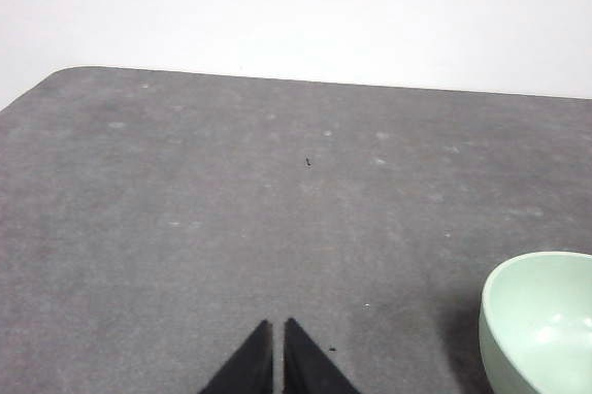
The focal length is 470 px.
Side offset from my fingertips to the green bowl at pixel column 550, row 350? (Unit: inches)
Around 6.1 inches to the right.
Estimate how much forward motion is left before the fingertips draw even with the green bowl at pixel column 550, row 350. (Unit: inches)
Around 4.9 inches forward.
